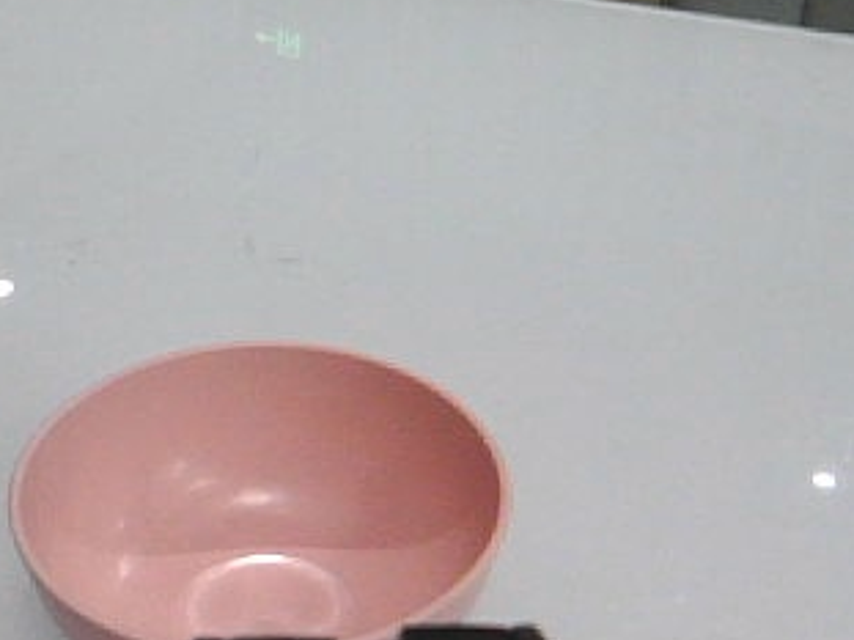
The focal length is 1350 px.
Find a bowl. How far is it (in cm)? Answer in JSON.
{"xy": [237, 490], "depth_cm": 41.7}
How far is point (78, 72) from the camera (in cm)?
74.8
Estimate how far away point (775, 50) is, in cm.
79.4
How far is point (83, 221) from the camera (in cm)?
60.6
